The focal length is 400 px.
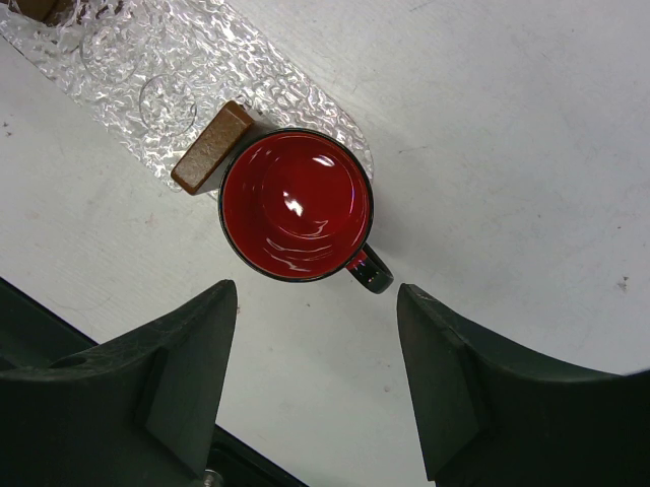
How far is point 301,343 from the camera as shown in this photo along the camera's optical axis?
0.341 metres

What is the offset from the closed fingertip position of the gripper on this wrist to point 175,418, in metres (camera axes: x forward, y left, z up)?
(-0.061, 0.030, -0.021)

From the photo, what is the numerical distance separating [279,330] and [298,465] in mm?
135

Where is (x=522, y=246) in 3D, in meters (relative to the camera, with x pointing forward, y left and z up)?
(0.312, -0.157, -0.003)

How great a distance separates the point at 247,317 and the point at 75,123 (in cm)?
20.6

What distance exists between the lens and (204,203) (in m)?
0.320

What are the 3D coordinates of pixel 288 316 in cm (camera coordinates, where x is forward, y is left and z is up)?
(33.6, 2.9, -6.2)

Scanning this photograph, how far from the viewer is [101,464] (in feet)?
0.209

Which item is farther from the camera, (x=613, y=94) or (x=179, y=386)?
(x=613, y=94)

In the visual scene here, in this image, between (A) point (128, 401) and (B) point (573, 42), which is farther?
(B) point (573, 42)

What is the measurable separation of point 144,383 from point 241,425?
324 millimetres

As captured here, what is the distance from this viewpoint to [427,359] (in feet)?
0.358

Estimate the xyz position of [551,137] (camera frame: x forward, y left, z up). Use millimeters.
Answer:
(294, -170, 78)

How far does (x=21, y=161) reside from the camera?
0.321 metres

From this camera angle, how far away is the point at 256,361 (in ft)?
1.139

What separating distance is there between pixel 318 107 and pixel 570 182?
0.651ft

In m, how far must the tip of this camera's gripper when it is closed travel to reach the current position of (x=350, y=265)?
0.093

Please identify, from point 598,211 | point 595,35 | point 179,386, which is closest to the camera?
point 179,386

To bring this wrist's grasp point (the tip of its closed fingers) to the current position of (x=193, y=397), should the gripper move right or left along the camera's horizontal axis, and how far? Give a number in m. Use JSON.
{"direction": "left", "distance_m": 0.030}

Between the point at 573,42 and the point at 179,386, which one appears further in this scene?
the point at 573,42

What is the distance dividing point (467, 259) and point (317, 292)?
0.405 ft

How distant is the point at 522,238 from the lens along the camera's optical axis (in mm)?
311

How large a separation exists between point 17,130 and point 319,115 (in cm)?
24.2

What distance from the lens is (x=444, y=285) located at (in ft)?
1.060

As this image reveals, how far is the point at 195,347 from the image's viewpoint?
10.2 cm

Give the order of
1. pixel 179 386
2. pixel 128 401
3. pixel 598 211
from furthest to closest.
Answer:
1. pixel 598 211
2. pixel 179 386
3. pixel 128 401

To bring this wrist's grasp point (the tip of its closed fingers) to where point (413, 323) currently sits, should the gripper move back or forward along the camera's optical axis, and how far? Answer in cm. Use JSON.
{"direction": "back", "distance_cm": 2.6}
